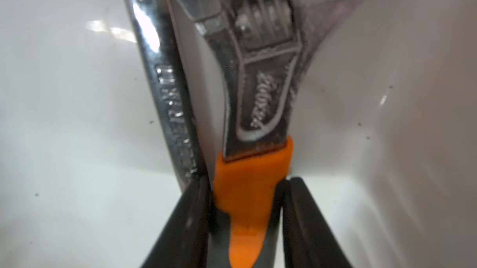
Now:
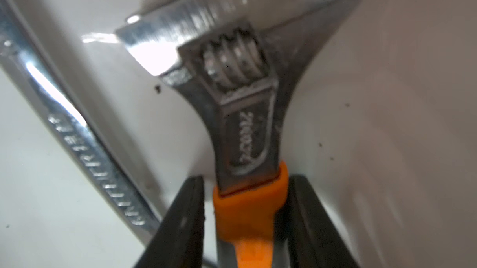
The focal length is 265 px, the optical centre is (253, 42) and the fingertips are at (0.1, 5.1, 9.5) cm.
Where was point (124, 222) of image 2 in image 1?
[179, 182]
